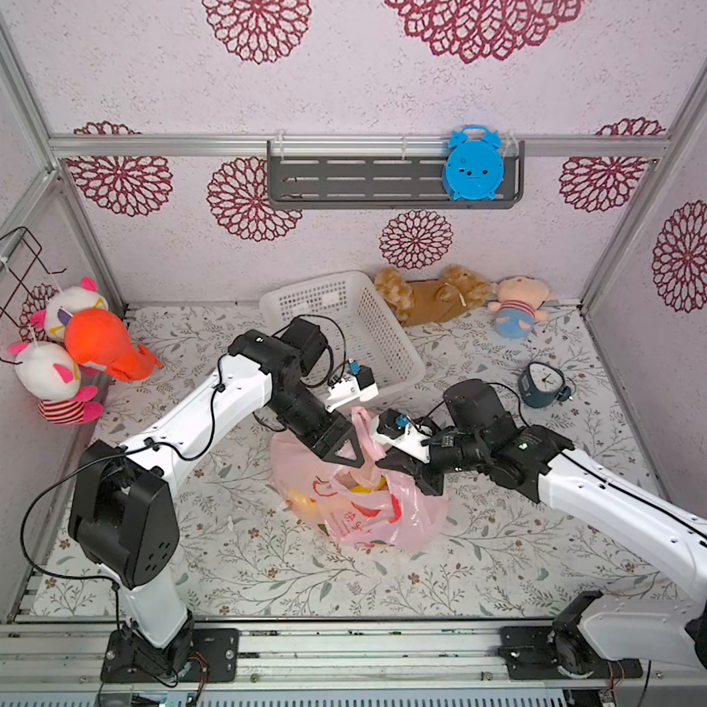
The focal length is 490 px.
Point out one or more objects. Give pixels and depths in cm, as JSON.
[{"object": "blue alarm clock", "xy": [474, 159], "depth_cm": 91.7}, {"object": "red plush toy", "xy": [105, 340], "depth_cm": 88.8}, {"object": "small doll blue outfit", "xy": [518, 305], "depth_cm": 114.2}, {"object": "aluminium base rail", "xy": [262, 656], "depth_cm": 76.8}, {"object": "brown teddy bear", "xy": [449, 297], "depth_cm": 109.1}]
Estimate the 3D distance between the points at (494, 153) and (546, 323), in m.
0.471
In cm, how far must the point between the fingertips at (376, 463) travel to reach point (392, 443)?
11.0
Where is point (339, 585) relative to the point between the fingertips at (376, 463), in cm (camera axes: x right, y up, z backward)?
-5.7, -21.4, -4.5
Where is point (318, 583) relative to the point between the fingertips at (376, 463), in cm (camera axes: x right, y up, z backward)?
-9.2, -21.3, -5.1
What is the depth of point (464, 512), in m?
0.902
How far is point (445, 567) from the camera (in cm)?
84.4
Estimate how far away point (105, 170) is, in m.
1.001
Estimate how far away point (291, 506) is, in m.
0.899
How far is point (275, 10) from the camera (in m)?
0.791
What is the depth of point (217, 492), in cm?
92.9
